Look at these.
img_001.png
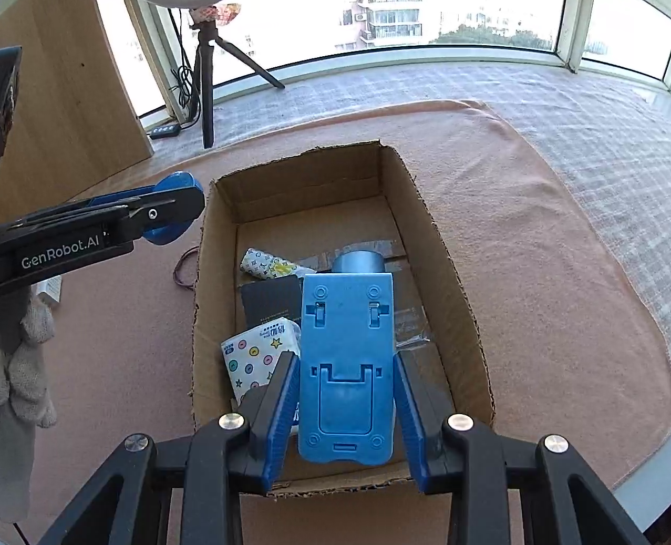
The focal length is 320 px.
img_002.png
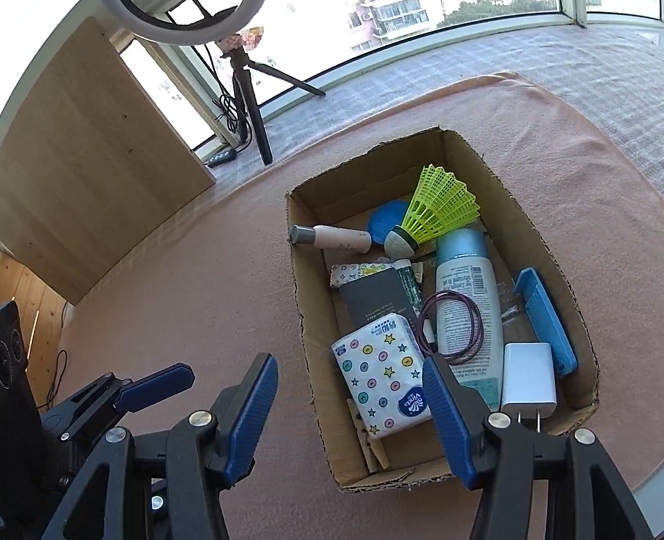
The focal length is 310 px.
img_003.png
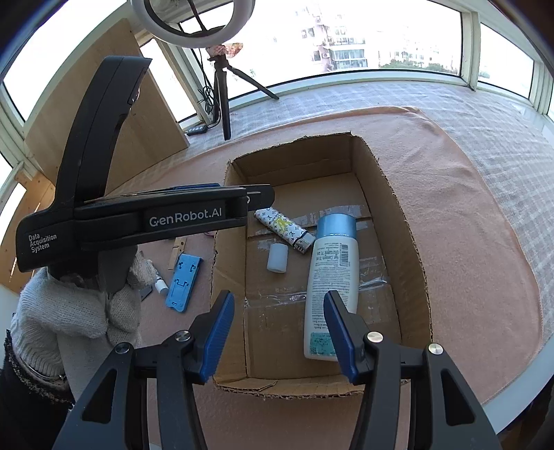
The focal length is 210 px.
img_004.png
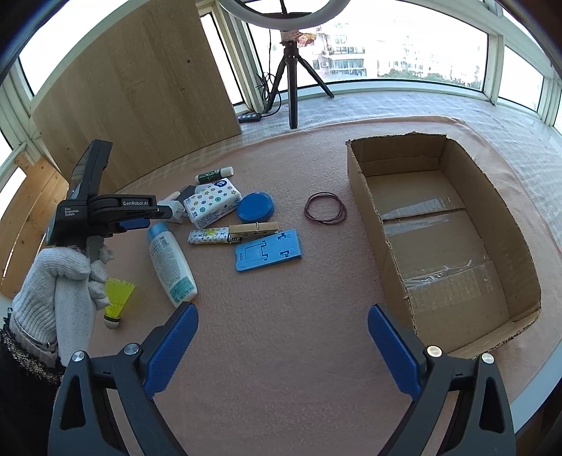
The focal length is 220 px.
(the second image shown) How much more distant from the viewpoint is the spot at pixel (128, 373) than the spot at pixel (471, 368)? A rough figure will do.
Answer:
8 inches
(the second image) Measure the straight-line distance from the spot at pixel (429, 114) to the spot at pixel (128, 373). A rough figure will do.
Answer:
22 inches
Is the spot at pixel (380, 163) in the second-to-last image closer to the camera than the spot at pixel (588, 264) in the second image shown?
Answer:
no
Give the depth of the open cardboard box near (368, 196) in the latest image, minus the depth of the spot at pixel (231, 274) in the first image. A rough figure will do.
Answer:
-4 inches
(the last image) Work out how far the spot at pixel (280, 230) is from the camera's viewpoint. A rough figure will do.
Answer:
10 inches
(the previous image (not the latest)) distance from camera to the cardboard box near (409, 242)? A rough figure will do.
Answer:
6 inches
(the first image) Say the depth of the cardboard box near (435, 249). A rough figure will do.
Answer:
9 inches
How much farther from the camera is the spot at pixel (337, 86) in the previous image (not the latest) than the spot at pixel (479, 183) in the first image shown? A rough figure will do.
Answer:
5 inches
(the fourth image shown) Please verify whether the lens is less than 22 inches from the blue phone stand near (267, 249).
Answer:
yes
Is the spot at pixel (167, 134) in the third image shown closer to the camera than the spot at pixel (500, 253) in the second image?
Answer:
no
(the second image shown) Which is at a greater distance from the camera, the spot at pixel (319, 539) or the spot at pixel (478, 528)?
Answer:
the spot at pixel (319, 539)
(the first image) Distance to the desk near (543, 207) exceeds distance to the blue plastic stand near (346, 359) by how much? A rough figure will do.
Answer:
7 inches
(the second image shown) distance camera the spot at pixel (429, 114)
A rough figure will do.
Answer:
14 inches
